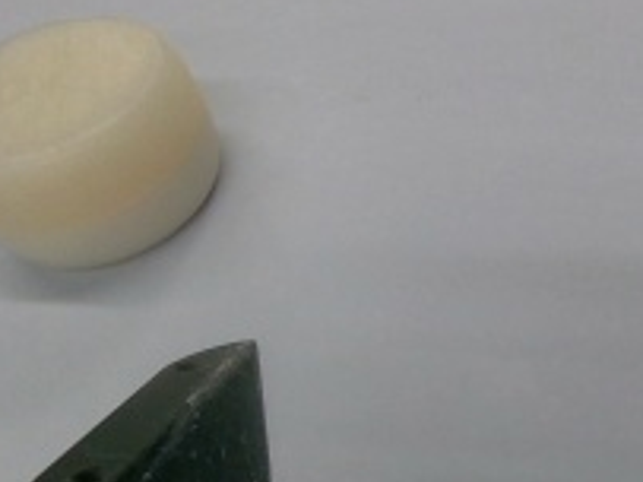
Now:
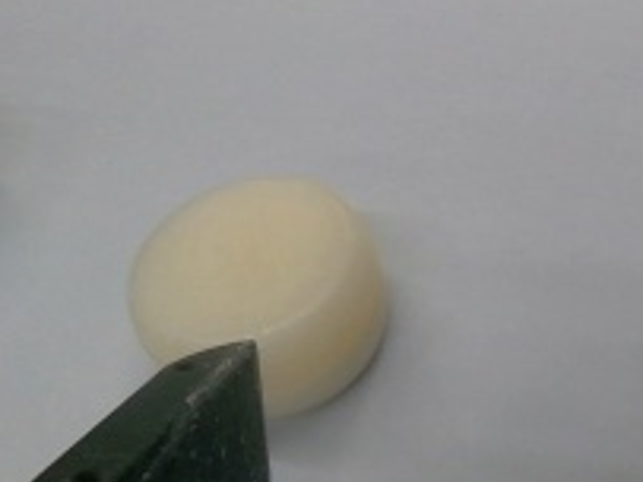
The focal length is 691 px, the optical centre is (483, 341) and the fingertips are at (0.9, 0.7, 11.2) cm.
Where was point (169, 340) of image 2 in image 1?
out of view
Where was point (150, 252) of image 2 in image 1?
out of view
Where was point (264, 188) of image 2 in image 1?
[73, 25]
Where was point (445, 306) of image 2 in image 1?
[281, 153]
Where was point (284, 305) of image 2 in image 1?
[78, 122]
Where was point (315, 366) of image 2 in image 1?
[118, 192]
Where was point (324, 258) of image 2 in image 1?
[126, 80]
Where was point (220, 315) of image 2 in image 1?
[11, 137]
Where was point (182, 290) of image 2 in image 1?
out of view
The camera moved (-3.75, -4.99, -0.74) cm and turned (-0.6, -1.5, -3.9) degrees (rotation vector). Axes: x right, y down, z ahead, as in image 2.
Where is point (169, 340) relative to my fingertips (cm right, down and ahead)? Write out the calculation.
Same point in image 1: out of view, so can't triangulate
Depth ≈ 17.0 cm
Right of the camera = (x - centre x) · depth / focal length = (169 - 483) · 17.0 / 691 = -7.7 cm
Down from the camera = (y - centre y) · depth / focal length = (340 - 341) · 17.0 / 691 = 0.0 cm
Offset = (right, down, depth) - fingertips = (-7.7, 0.0, 17.0) - (0.9, 0.7, 11.2) = (-8.6, -0.7, 5.8) cm
Between the fingers? no
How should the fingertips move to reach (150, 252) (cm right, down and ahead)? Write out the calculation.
Same point in image 1: out of view, so can't triangulate
Depth ≈ 18.3 cm
Right of the camera = (x - centre x) · depth / focal length = (150 - 483) · 18.3 / 691 = -8.8 cm
Down from the camera = (y - centre y) · depth / focal length = (252 - 341) · 18.3 / 691 = -2.4 cm
Offset = (right, down, depth) - fingertips = (-8.8, -2.4, 18.3) - (0.9, 0.7, 11.2) = (-9.7, -3.1, 7.1) cm
Between the fingers? no
